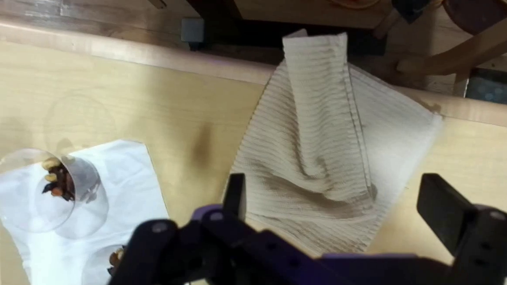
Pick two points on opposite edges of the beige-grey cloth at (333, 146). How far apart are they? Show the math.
Actual span ≈ 19.3 cm
Edge pixels: (257, 106), (404, 184)
Apparent span = √((404 - 257)² + (184 - 106)²) = 166 px
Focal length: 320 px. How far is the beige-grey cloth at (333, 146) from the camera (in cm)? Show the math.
Depth = focal length × actual span / apparent span = 320 × 19.3 / 166 = 37.2 cm
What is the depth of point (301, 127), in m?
0.341
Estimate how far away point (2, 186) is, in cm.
36.7
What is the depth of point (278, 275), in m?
0.081
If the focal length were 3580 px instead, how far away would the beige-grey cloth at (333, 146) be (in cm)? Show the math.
Depth = focal length × actual span / apparent span = 3580 × 19.3 / 166 = 416.2 cm
